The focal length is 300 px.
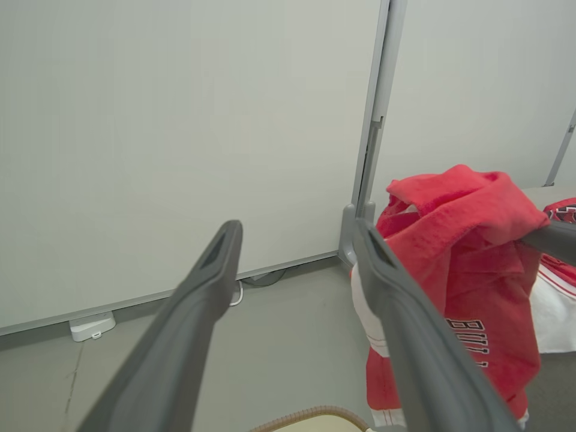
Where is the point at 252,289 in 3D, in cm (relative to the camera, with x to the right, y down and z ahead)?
(-10.5, 22.2, 89.8)

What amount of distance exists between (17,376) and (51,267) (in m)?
0.244

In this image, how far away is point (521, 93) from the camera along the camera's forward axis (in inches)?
37.84

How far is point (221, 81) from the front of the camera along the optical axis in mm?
601

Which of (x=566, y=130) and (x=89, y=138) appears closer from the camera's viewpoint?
(x=89, y=138)

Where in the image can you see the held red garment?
(462,240)

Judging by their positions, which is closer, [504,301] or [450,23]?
[504,301]

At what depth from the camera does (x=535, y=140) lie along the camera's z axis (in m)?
1.120

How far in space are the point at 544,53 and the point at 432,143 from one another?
539mm

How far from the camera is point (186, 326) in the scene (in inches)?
2.70

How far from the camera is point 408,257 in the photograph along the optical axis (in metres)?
0.144

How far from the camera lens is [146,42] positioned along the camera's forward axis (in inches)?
20.65

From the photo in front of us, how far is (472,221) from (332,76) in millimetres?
649

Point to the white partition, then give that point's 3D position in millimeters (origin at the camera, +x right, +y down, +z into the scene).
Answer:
[132, 150], at (-308, -132, 595)

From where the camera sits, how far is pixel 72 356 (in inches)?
26.68

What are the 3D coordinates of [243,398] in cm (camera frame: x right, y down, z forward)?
(-8.9, 37.3, 60.8)

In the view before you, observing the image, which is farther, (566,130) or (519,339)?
(566,130)

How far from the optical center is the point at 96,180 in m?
0.594

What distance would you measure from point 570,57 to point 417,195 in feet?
4.636
